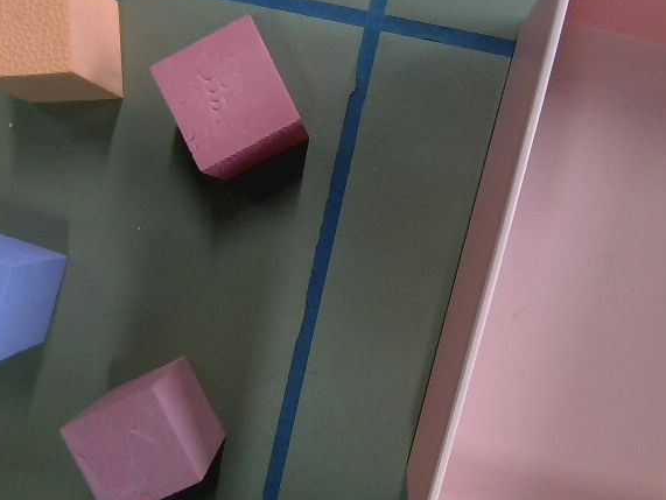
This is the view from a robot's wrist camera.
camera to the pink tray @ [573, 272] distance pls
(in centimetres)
Its depth is about 33.6 centimetres.

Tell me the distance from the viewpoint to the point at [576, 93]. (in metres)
Somewhere near 0.328 metres.

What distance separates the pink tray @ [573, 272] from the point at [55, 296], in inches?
They're about 13.0 inches apart.

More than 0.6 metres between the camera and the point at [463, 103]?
no

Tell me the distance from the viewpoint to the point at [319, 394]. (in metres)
0.350 metres.

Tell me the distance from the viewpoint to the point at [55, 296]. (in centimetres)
35.0 centimetres from the camera.

